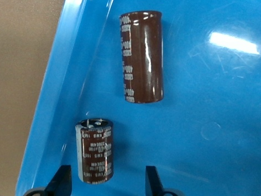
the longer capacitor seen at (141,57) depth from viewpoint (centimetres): 14
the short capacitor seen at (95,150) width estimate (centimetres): 3
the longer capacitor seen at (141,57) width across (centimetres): 3
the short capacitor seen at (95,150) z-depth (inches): 6
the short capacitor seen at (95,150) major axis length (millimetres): 52
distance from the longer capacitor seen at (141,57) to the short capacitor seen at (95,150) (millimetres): 77
